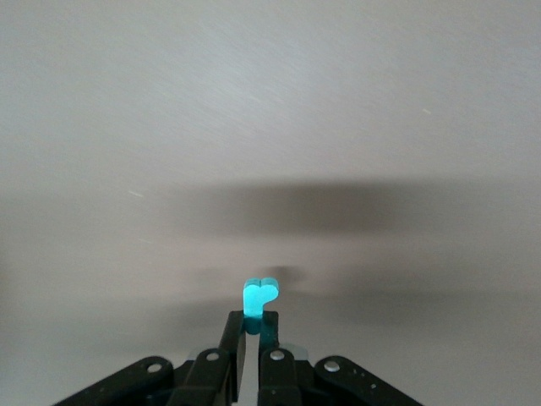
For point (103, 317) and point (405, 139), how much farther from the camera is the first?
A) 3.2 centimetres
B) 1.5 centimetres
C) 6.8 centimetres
A
